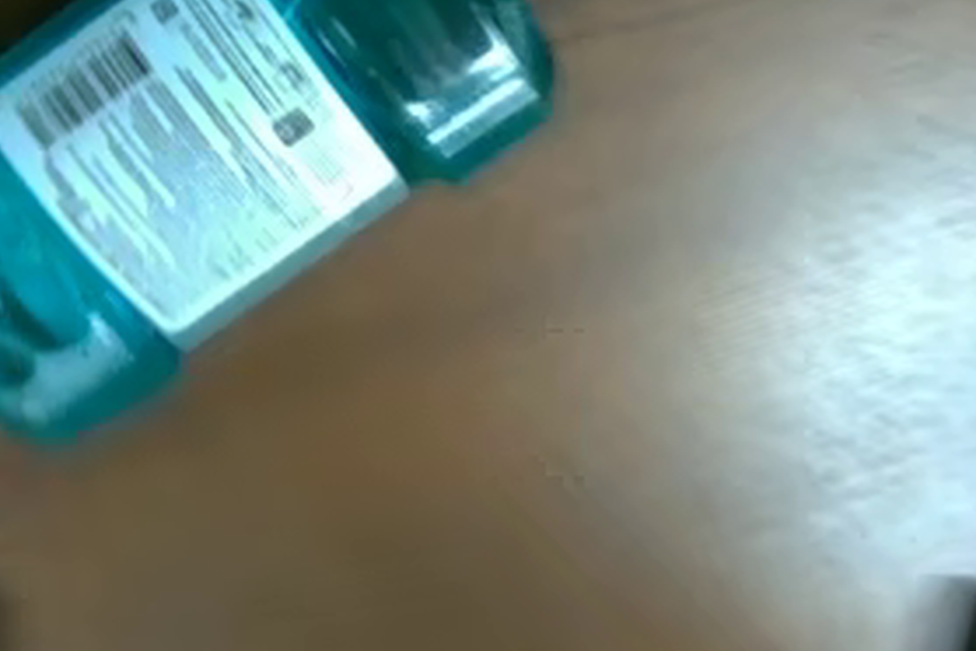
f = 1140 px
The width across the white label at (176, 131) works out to 5.5 cm.
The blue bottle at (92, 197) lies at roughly 21.1 cm from the camera.
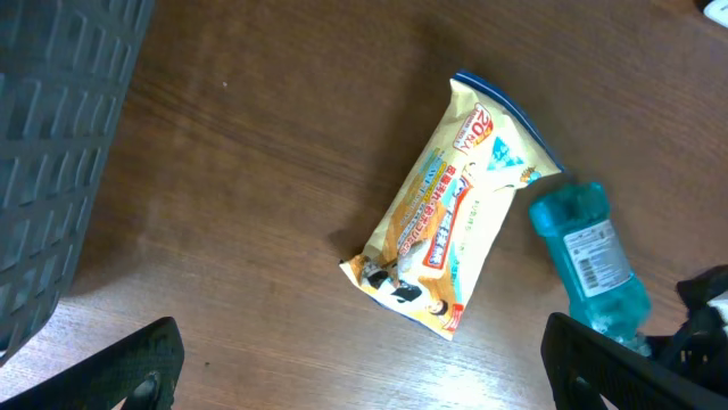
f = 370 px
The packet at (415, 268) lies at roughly 29.5 cm from the camera.
